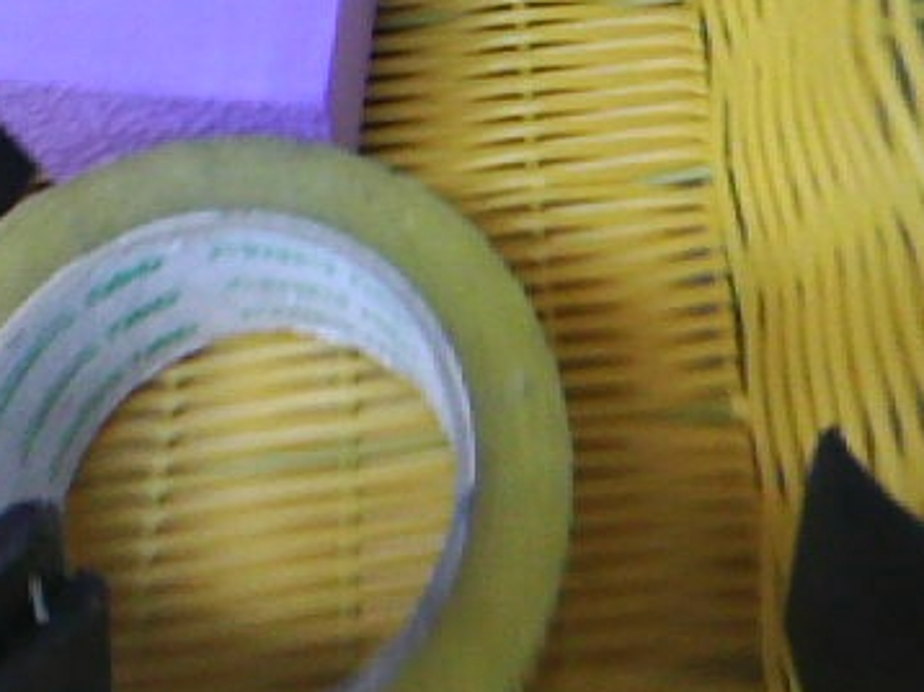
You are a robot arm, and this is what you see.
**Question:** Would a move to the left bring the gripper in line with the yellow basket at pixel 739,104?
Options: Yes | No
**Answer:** No

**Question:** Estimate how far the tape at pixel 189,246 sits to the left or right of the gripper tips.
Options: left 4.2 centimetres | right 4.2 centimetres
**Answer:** left 4.2 centimetres

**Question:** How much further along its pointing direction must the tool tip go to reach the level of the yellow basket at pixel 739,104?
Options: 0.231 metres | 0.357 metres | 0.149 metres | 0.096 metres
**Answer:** 0.149 metres

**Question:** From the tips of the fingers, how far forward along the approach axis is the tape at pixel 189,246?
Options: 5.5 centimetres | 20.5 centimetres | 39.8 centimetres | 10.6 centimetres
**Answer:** 10.6 centimetres

